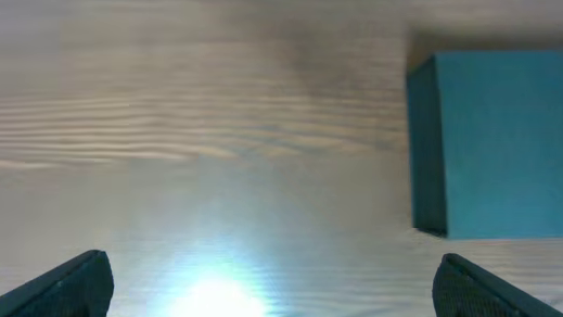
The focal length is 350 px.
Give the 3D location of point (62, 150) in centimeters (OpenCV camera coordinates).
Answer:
(-26.2, -1.0, 41.0)

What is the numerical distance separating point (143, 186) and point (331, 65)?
0.266m

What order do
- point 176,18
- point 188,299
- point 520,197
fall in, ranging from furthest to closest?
point 176,18 → point 188,299 → point 520,197

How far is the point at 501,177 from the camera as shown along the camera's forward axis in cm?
33.5

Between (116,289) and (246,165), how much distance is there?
0.669 feet

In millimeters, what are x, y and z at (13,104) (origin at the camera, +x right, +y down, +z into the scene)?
(-327, -65, 413)

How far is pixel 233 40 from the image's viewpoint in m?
0.427

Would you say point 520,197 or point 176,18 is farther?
point 176,18

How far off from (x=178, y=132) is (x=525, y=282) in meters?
0.436

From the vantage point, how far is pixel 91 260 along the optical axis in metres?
0.086

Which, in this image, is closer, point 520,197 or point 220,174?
point 520,197

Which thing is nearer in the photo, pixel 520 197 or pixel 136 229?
pixel 520 197

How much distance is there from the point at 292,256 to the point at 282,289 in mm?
38

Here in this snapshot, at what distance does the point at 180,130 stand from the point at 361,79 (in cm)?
22.6

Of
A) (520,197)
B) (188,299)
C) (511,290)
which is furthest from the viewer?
(188,299)

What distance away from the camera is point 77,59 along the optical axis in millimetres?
420

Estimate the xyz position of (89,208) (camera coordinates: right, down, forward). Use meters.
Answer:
(-0.224, 0.059, 0.404)

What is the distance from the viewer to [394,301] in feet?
1.332

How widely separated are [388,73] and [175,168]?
0.281 meters

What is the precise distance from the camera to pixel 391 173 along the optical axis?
0.418m

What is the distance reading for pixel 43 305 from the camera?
6.8 cm

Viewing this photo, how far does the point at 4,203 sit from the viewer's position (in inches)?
15.85

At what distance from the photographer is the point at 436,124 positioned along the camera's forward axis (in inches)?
13.77
